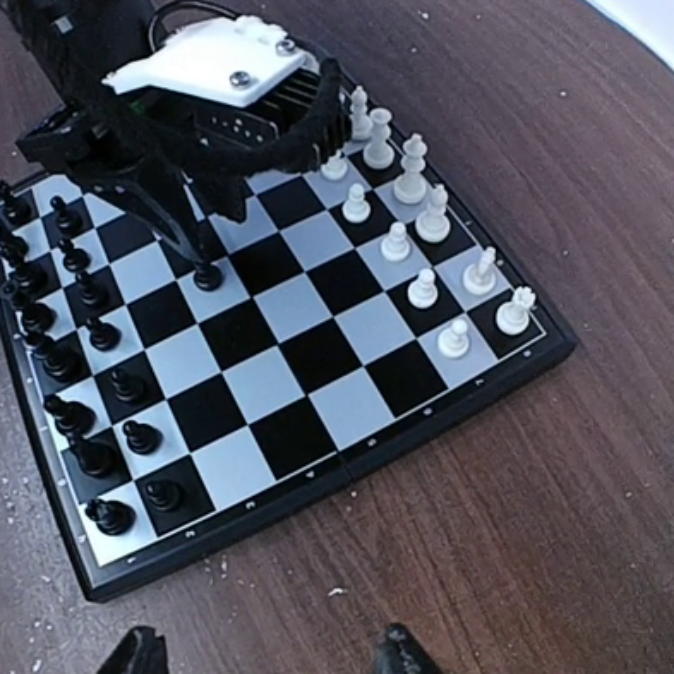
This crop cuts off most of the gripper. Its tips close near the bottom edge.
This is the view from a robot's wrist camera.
Approach-axis distance from fingertips to the board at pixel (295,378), please. Use inches. Leave out the unit.
7.7
Which way to the board from the tool tip, left or right?
right
